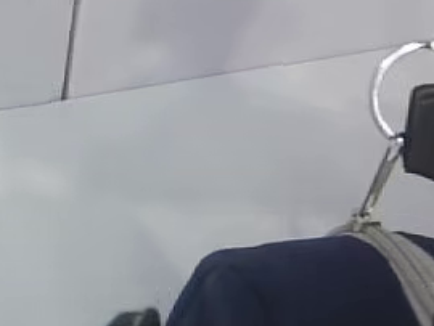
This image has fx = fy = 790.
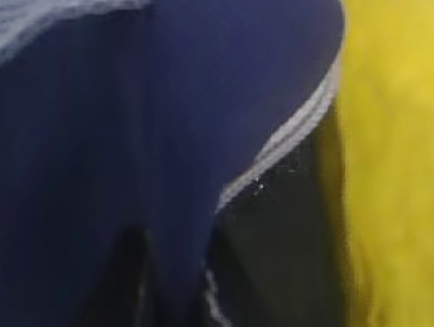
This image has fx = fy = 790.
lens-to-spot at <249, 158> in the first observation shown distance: 480mm
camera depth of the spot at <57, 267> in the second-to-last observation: 391mm
